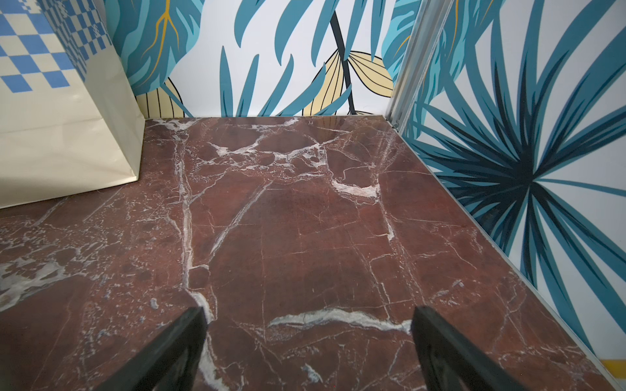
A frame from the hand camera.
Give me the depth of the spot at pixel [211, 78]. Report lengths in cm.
Approximately 38.0 centimetres.

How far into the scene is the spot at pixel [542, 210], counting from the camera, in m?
Approximately 0.257 metres.

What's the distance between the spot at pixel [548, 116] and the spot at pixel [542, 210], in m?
Approximately 0.099 metres.

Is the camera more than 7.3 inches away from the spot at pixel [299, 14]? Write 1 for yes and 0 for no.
1

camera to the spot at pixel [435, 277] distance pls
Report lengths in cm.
Approximately 21.6 centimetres.

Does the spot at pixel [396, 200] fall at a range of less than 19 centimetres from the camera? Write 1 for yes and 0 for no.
0

